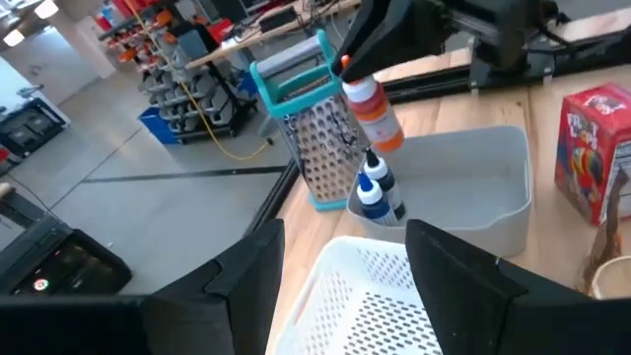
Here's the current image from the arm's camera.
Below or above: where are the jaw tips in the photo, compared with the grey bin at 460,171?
The jaw tips appear below the grey bin at 460,171 in the photo.
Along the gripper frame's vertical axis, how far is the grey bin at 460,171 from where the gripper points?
The TCP, moving up or down in the gripper's own frame to center on the grey bin at 460,171, needs to go 8.3 centimeters down.
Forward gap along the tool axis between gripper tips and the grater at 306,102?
Depth-wise, along the approach, the grater at 306,102 lies in front of the fingers by 32.9 centimeters.
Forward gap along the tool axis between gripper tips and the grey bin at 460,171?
Depth-wise, along the approach, the grey bin at 460,171 lies in front of the fingers by 32.4 centimeters.
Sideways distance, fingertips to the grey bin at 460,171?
Relative to the jaws, the side-to-side position of the grey bin at 460,171 is 18.7 centimeters right.
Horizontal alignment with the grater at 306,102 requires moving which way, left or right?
In the photo, the grater at 306,102 is found to the left of the gripper.
